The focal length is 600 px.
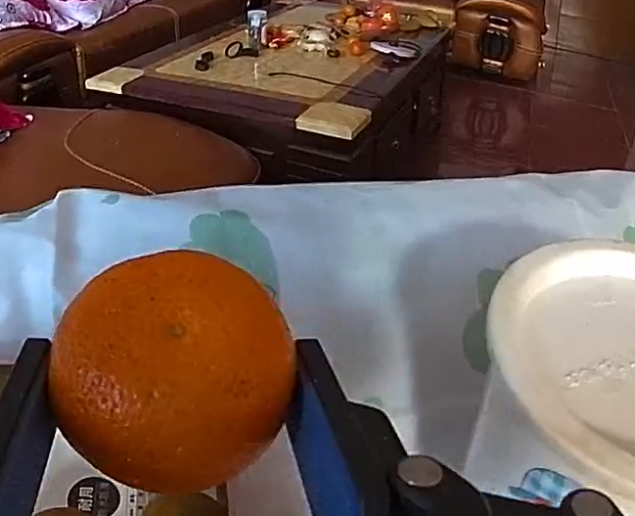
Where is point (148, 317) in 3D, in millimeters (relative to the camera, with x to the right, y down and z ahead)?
(-28, 10, 97)

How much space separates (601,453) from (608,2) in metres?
4.361

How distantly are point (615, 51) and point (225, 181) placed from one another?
3587 millimetres

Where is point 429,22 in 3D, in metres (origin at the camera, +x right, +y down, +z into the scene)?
(0.463, -0.879, 2.166)

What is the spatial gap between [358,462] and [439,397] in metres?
0.160

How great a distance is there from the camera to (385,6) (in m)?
1.938

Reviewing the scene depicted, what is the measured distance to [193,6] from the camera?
2.724 m

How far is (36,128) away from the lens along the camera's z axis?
136.5 cm

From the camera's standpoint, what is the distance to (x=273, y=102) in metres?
1.418

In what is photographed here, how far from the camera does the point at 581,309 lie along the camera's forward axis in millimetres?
161

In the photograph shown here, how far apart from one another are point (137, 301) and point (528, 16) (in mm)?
3235

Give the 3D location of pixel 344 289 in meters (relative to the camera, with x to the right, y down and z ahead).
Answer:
(0.011, 0.012, 0.239)

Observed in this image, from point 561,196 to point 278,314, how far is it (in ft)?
0.710

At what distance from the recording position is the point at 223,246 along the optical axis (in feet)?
0.781

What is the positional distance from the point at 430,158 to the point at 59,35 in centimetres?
150.8

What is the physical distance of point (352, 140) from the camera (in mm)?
1323

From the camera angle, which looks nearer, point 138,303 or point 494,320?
point 138,303

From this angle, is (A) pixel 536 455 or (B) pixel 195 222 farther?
(B) pixel 195 222

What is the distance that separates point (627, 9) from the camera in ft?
11.638

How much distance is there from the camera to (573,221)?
272 mm

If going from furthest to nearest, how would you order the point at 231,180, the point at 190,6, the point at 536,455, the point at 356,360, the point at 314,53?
the point at 190,6 → the point at 314,53 → the point at 231,180 → the point at 356,360 → the point at 536,455

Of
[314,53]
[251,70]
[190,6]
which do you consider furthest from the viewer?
[190,6]
